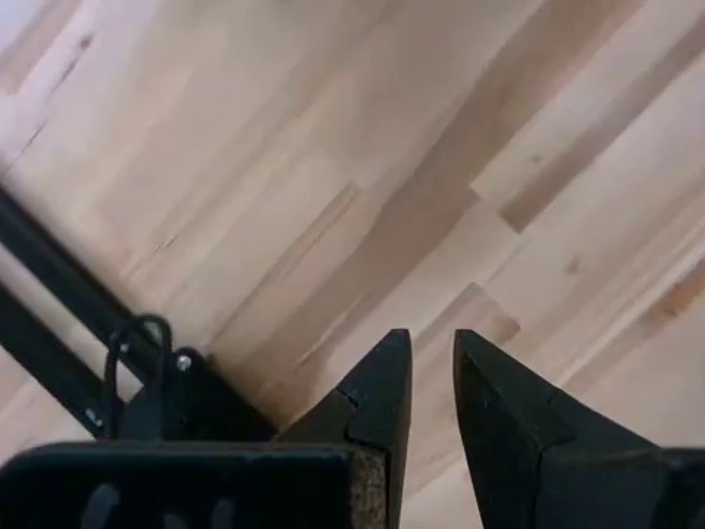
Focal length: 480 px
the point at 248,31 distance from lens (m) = 0.306
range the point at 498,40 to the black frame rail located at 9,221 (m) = 0.340
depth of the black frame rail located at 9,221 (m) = 0.340
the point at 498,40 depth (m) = 0.277
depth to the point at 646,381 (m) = 0.280
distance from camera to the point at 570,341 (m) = 0.286
